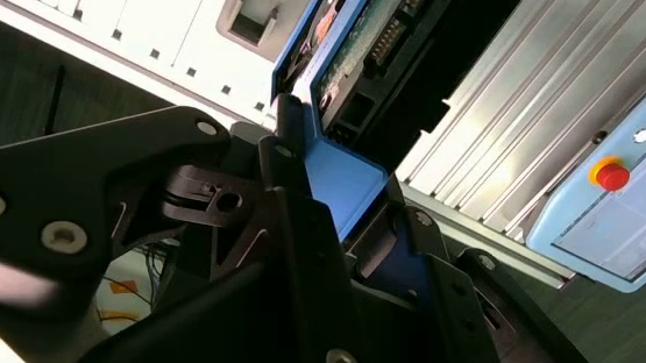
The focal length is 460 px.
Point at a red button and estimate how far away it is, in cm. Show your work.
Position in the image: (611, 176)
Endpoints: (600, 168), (624, 185)
Size in the image = sqrt((624 - 600)^2 + (185 - 168)^2) = 29 px
Physical size: about 2.9 cm
Depth = focal length * physical size / size in the image = 460 * 2.9 / 29 = 46.0 cm
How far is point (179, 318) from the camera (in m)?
0.069
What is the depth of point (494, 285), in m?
0.115
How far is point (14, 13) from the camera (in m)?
0.441
